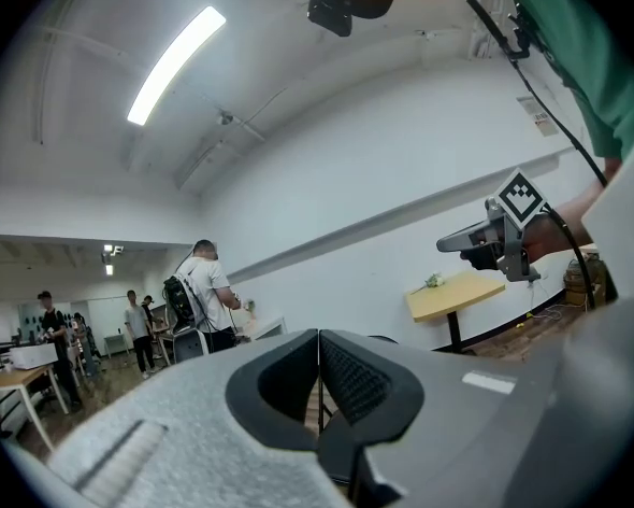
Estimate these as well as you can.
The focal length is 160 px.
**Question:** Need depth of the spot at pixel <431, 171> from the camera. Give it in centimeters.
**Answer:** 123.9 centimeters

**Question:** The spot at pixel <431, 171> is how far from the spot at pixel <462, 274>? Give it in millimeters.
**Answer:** 1001 millimeters

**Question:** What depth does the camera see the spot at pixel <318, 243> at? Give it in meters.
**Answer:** 1.755 meters

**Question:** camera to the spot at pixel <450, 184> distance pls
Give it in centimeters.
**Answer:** 116.4 centimeters

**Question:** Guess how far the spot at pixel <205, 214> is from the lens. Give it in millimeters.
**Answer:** 2545 millimeters

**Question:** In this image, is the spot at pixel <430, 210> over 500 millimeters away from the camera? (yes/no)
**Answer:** yes

